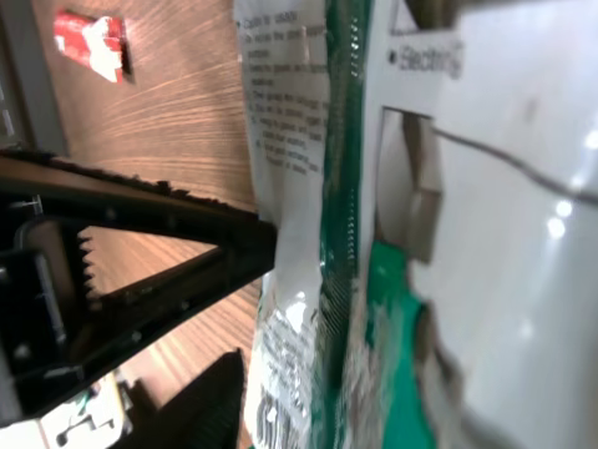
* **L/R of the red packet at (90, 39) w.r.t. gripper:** Left.
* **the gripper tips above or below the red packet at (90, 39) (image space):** Below.
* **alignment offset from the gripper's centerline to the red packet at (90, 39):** 14 centimeters to the left, 7 centimeters up.
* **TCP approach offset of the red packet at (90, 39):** 18 centimeters.
